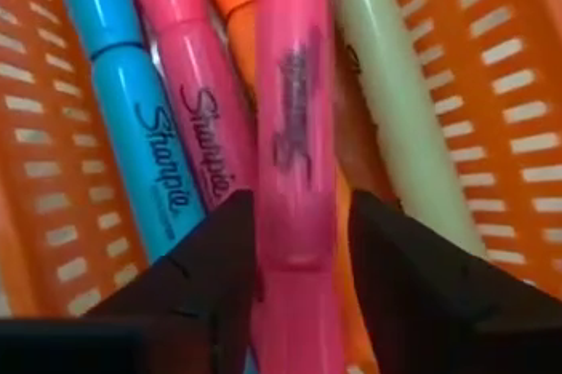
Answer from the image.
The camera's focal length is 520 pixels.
Dragging the orange basket seen at (508, 74) to the right in the image: away from the centre or toward the centre?

away from the centre

Which direction, right or left, would you tug the orange basket seen at (508, 74) to get it nearer the middle of the image?

left

